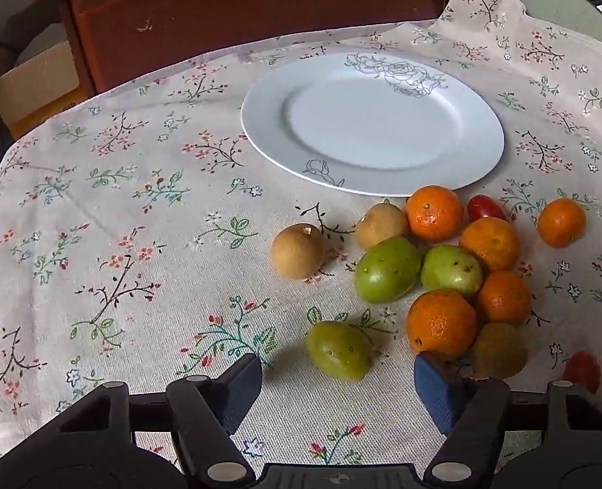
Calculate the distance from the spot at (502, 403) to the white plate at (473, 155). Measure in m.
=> 0.211 meters
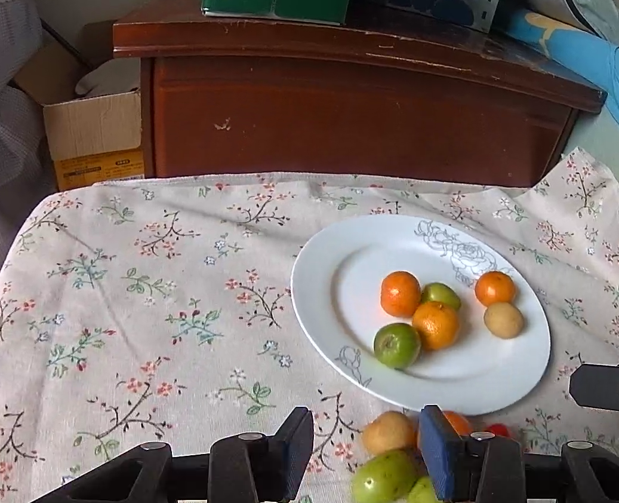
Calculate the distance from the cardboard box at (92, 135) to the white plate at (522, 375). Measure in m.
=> 0.506 meters
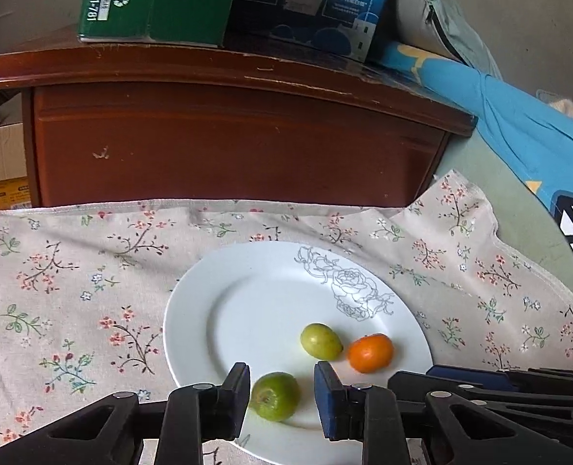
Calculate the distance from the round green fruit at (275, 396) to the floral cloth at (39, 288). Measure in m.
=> 0.200 meters
